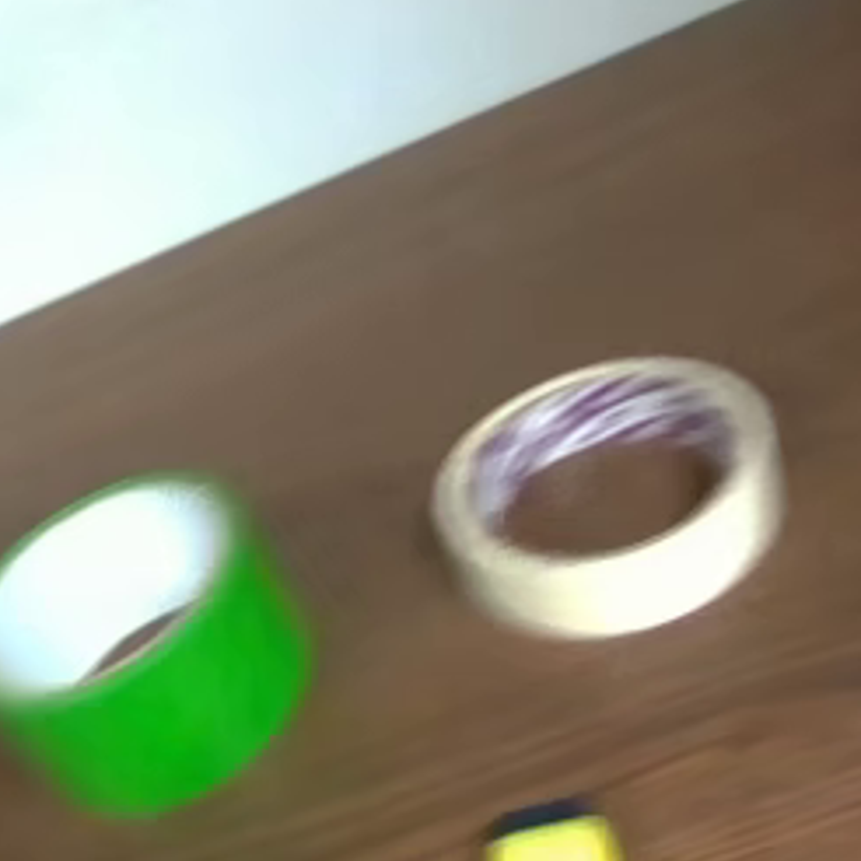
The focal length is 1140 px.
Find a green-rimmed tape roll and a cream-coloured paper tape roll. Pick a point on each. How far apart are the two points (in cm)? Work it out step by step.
Green-rimmed tape roll: pixel (145, 726), depth ≈ 29.7 cm
Cream-coloured paper tape roll: pixel (642, 400), depth ≈ 34.9 cm
Gap in the image plane ≈ 17.0 cm
Depth gap = 34.9 - 29.7 = 5.2 cm
Straight-line distance = √(gap in the image plane² + depth gap²) = √(17.0² + 5.2²) = 17.8 cm
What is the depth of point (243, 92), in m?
0.562
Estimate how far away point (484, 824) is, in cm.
27.9
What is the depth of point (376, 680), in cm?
32.6
